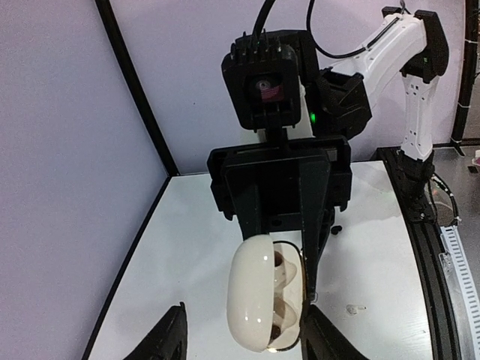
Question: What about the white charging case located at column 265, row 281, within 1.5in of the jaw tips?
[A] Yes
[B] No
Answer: A

